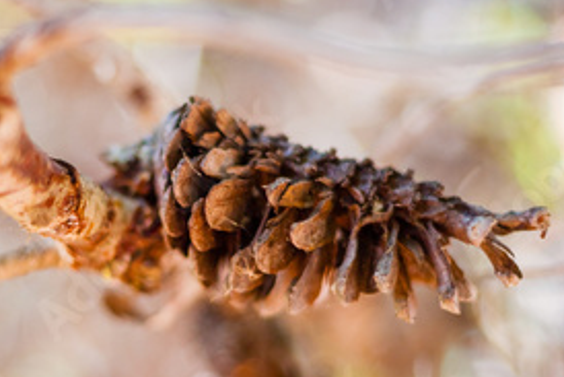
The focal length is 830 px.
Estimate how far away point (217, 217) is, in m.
0.14
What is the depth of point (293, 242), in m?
0.13
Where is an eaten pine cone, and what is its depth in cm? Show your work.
Location: (305, 215)
Edges: (108, 157), (519, 272)
Size in pixels = √((519 - 108)² + (272 - 157)²) = 427 px
True size ≈ 7.0 cm
Distance = focal length × true size / size in pixels = 830 × 7.0 / 427 = 13.6 cm
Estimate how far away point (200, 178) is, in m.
0.14
